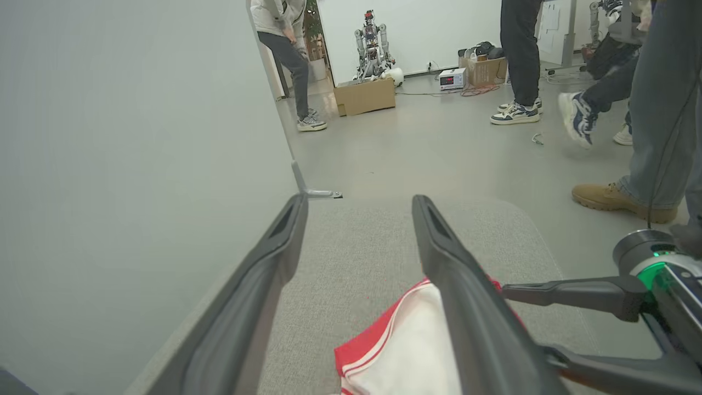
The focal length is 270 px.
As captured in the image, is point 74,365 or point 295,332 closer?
point 295,332

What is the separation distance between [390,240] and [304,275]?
0.484 ft

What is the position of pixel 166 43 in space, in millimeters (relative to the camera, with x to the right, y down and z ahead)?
(-433, -343, 611)

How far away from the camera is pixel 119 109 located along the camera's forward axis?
520mm

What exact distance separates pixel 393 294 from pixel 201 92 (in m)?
0.703

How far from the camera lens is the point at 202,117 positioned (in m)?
0.710

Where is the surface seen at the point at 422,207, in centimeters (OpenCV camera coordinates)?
(2.5, 0.7, 9.4)

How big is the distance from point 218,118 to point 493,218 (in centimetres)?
74.3

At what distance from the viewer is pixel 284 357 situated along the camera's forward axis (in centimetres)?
27.8

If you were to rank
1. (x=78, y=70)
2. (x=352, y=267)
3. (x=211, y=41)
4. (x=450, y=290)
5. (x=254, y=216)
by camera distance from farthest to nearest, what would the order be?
(x=254, y=216) → (x=211, y=41) → (x=78, y=70) → (x=352, y=267) → (x=450, y=290)

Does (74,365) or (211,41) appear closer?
(74,365)

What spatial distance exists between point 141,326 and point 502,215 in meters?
0.768

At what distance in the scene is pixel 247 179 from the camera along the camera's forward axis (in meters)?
0.884

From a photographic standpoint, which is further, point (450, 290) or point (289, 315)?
point (289, 315)

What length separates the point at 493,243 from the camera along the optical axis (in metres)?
0.405

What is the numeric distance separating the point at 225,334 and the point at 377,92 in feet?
8.859

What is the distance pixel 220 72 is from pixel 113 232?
1.661 feet

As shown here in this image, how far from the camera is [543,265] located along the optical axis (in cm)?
36.4

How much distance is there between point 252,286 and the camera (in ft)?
0.227

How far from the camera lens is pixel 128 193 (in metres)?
0.537

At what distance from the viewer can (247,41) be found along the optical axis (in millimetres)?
868

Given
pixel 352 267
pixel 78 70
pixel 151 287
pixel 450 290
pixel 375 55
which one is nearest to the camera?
pixel 450 290

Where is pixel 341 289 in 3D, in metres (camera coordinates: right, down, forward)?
(-0.013, 0.133, 0.354)
